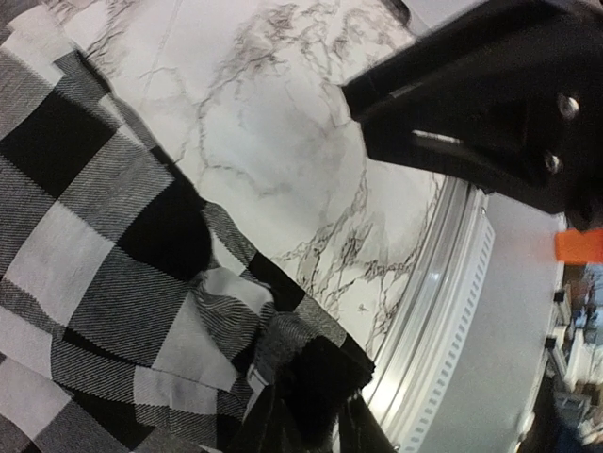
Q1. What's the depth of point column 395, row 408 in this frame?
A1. 24 centimetres.

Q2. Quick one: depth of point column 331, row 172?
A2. 22 centimetres.

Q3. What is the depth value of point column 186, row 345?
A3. 13 centimetres.

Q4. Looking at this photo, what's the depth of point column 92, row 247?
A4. 12 centimetres.

